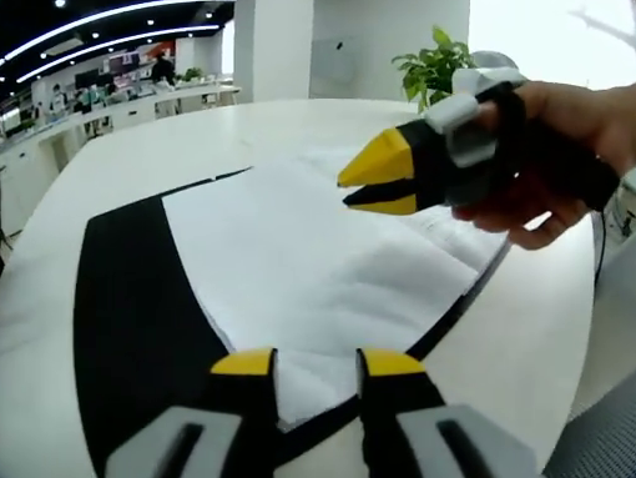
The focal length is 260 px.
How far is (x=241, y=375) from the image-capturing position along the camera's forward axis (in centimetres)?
8.6

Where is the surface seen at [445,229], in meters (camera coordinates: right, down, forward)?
(0.126, -0.009, 0.237)

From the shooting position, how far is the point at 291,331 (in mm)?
152

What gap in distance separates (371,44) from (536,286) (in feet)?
10.84

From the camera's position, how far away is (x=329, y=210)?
0.26 m

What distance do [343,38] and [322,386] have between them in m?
3.72

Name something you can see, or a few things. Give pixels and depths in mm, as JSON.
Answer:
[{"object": "pages", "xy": [292, 267], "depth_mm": 197}]

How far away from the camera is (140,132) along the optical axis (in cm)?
61.0

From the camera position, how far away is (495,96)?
0.12 m

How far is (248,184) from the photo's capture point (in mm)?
308

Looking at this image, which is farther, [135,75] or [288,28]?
[135,75]

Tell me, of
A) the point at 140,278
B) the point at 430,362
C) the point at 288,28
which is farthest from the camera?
the point at 288,28

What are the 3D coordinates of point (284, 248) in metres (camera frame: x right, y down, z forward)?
(-0.027, 0.008, 0.214)

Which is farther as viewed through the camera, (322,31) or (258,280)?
(322,31)

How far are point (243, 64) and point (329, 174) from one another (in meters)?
2.87

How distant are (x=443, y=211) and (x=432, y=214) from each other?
0.060 feet

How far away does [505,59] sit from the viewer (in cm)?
13.8

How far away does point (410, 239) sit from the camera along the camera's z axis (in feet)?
0.73
